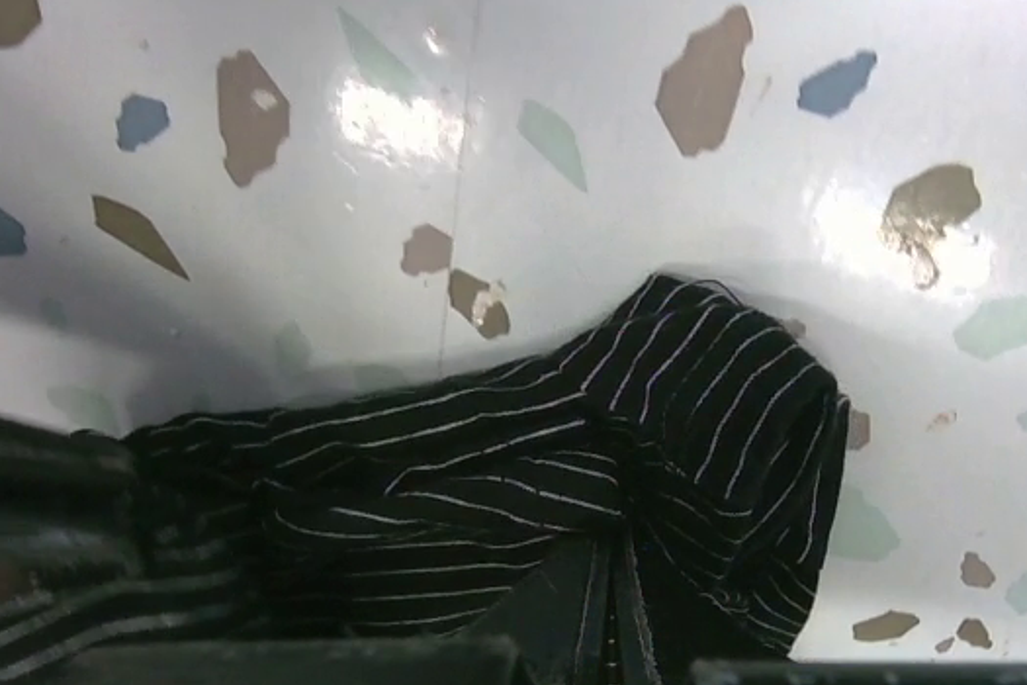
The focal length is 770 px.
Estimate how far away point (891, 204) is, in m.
0.119
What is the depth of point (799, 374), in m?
0.123
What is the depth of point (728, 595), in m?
0.137
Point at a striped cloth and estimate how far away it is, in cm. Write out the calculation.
Location: (382, 515)
Edge pixels: (132, 506), (844, 453)
Size in pixels = √((844 − 132)² + (506 − 453)²) = 714 px
Actual size ≈ 11.6 cm
Depth = focal length × actual size ÷ size in pixels = 770 × 11.6 ÷ 714 = 12.5 cm
